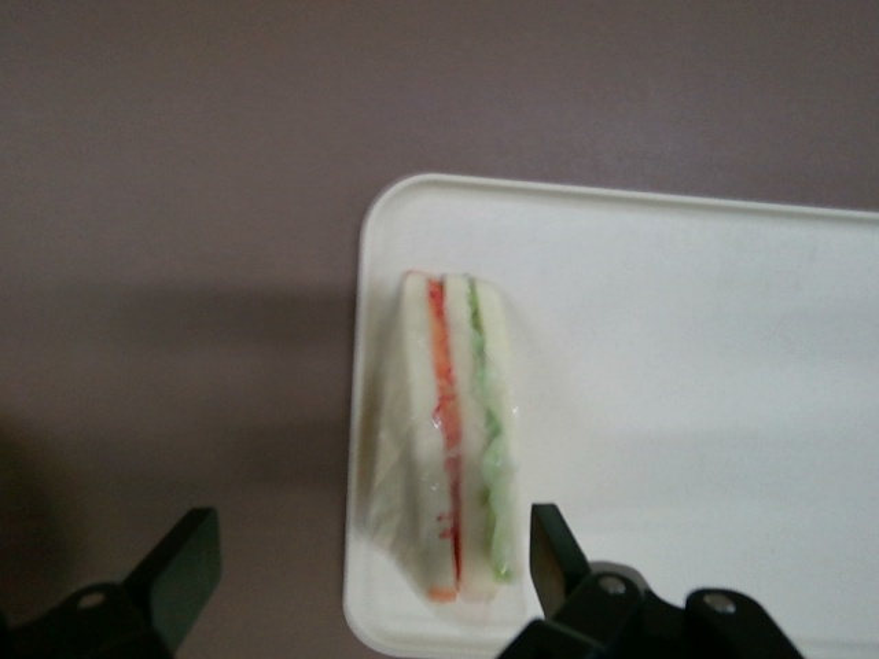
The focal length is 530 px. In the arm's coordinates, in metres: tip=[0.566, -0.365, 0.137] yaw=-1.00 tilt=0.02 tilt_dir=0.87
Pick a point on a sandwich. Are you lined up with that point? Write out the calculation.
Sandwich: pixel (458, 453)
Where the gripper would land: (416, 428)
Error right in the image ≈ 0.019 m
Error up in the image ≈ -0.010 m
Image right, in the arm's axes = (cos(yaw), sin(yaw)) = (cos(-1.00), sin(-1.00)) = (0.540, -0.841)
Image up, in the arm's axes = (-sin(yaw), cos(yaw)) = (0.841, 0.540)
Move = error right × image right + error up × image up = 0.019 × (0.540, -0.841) + (-0.010) × (0.841, 0.540) = (0.002, -0.021) m
Target = tip + move = (0.566, -0.365) + (0.002, -0.021) = (0.568, -0.386) m
Distance to move = √(0.002² + (-0.021)²) = 0.021 m
Lined up (within 0.02 m)? 0.021 ≥ 0.02, so no
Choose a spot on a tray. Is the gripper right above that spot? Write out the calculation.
Tray: pixel (686, 371)
Where the gripper would land: (416, 428)
Error right in the image ≈ 0.145 m
Error up in the image ≈ 0.014 m
Image right, in the arm's axes = (cos(yaw), sin(yaw)) = (cos(-1.00), sin(-1.00)) = (0.540, -0.841)
Image up, in the arm's axes = (-sin(yaw), cos(yaw)) = (0.841, 0.540)
Move = error right × image right + error up × image up = 0.145 × (0.540, -0.841) + 0.014 × (0.841, 0.540) = (0.090, -0.114) m
Target = tip + move = (0.566, -0.365) + (0.090, -0.114) = (0.656, -0.479) m
Distance to move = √(0.090² + (-0.114)²) = 0.145 m
Lined up (within 0.02 m)? 0.145 ≥ 0.02, so no
